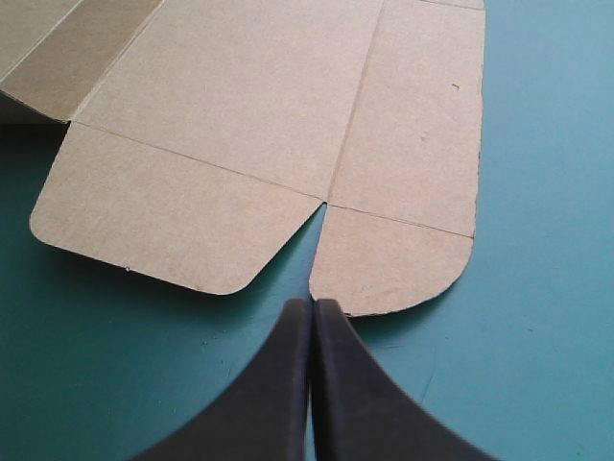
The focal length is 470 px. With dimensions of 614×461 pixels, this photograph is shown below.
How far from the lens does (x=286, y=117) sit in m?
0.36

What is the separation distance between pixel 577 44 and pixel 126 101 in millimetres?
384

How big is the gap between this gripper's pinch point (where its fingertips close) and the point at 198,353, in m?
0.16

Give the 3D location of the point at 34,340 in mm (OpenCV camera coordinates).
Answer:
(-148, 72, 261)

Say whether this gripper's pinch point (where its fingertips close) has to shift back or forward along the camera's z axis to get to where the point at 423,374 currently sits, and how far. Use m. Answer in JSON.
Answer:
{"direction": "forward", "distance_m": 0.131}

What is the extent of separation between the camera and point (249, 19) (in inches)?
17.13

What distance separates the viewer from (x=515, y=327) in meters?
0.27

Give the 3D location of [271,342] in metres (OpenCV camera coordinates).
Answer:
(-0.007, 0.027, 0.094)

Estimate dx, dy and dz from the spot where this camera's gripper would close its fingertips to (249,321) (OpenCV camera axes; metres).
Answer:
(-0.033, 0.032, 0.149)

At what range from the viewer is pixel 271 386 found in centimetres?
7.9

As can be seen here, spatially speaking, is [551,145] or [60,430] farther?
[551,145]

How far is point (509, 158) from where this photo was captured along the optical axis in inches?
13.41

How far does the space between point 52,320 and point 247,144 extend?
163 mm

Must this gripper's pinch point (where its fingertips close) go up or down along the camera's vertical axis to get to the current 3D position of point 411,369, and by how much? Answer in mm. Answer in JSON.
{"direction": "down", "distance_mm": 54}

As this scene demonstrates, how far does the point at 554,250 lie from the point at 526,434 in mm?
115

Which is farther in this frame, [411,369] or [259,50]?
[259,50]

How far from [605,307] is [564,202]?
7.5 centimetres

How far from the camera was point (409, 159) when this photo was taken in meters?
0.33

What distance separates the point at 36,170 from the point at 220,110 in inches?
5.27

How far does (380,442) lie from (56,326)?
254 mm

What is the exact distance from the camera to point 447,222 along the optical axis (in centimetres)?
30.6

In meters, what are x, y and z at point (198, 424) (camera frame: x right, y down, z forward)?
(-0.015, 0.030, 0.067)

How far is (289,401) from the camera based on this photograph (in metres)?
0.07

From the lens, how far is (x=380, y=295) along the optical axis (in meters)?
0.27
